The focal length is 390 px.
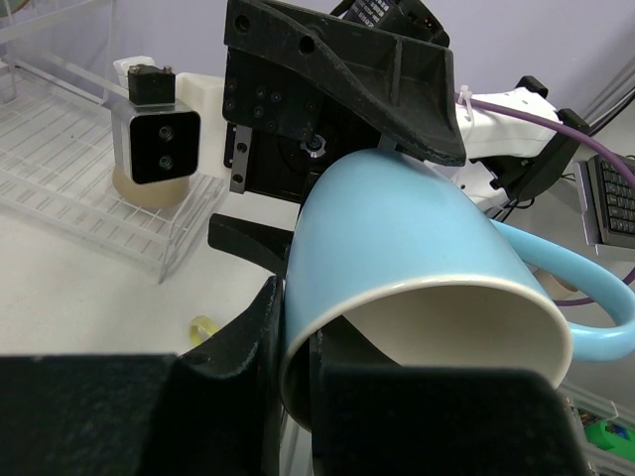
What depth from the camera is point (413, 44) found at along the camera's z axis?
17.1 cm

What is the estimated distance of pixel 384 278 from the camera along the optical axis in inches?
3.70

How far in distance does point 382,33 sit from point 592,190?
601 millimetres

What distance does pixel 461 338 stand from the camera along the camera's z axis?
14.7 cm

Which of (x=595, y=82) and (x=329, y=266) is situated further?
(x=595, y=82)

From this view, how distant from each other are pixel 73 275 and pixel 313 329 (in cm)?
54.1

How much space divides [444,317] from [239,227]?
129 millimetres

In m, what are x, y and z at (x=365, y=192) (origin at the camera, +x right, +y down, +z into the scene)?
(0.017, -0.016, 0.132)

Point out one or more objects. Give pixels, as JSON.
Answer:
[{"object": "cream bowl", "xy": [149, 188]}]

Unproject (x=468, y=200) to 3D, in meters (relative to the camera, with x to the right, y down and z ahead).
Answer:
(0.053, -0.014, 0.135)

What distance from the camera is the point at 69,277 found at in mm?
521

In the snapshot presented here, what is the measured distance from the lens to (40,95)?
70.7 cm

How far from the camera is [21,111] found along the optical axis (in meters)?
0.668

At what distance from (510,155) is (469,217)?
0.362m

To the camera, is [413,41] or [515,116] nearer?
[413,41]

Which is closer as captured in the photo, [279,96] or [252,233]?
[279,96]

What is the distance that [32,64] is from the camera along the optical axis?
0.685 metres

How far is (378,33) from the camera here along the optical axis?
6.71 inches
